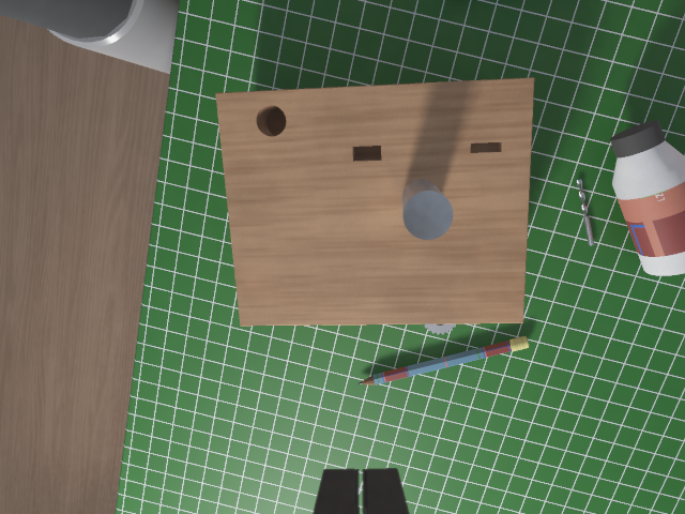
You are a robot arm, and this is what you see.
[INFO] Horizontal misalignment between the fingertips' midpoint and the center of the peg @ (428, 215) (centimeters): 6.5 cm
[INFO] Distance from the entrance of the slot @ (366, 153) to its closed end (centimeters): 1.2 cm
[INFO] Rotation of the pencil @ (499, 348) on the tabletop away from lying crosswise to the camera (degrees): 18°
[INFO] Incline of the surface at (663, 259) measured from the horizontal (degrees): 46°
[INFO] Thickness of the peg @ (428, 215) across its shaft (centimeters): 2.3 cm
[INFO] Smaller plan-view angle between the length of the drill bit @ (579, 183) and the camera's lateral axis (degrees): 73°
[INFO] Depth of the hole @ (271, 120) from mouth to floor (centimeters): 2.3 cm
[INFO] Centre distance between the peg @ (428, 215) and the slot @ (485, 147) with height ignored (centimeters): 4.8 cm
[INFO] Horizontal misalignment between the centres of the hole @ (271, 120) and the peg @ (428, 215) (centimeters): 10.1 cm
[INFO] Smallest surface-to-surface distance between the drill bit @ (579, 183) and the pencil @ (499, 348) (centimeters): 8.6 cm
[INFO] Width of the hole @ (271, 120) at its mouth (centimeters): 1.8 cm
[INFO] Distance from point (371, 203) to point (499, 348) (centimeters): 17.2 cm
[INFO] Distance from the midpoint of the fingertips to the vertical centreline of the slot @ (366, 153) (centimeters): 8.8 cm
